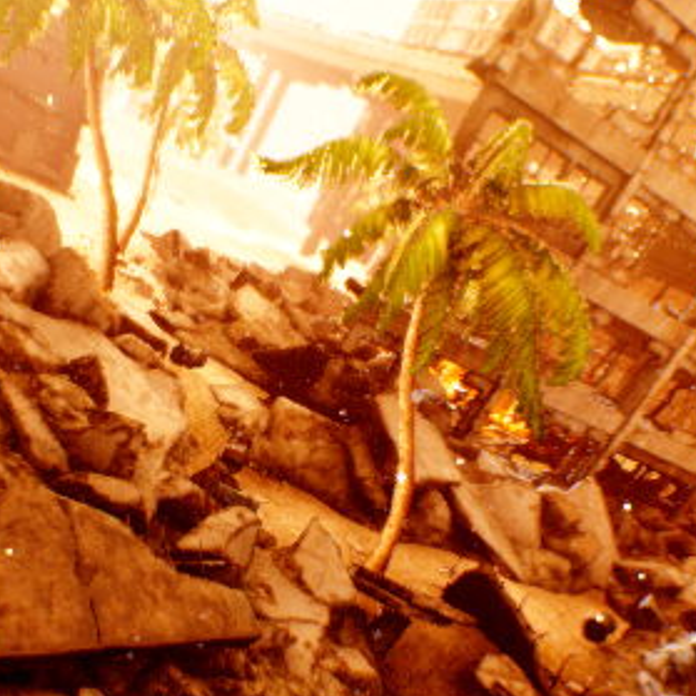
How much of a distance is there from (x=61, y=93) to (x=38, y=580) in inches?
1693

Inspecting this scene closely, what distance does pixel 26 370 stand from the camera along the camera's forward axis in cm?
1241

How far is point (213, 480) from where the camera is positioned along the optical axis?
14456 millimetres

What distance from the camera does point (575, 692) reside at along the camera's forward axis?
14.1 meters

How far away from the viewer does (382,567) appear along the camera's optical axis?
15.6 metres

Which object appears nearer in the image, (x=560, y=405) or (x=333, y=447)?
(x=333, y=447)

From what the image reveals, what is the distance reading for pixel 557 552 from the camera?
20.9 meters

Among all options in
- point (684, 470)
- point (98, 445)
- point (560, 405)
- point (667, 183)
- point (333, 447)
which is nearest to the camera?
point (98, 445)

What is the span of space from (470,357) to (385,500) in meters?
5.38

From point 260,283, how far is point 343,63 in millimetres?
57474

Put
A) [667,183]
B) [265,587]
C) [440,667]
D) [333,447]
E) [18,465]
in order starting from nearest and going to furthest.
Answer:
[18,465] < [265,587] < [440,667] < [333,447] < [667,183]

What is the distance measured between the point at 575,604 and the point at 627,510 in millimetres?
6469

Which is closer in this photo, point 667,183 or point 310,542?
point 310,542

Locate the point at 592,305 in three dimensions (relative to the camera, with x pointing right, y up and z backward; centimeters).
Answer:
(644, 98, -2279)

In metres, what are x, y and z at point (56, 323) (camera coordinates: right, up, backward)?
(-5.81, 0.45, -15.32)

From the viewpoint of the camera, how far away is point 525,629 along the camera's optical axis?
1467cm

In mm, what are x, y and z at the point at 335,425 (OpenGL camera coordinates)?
(-388, -1989, -19635)

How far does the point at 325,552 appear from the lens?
13.1m

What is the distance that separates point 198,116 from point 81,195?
12857 mm

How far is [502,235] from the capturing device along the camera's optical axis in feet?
46.2

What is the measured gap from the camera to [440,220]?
1312 cm

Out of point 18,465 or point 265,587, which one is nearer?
point 18,465

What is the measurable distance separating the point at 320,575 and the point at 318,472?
19.1 feet
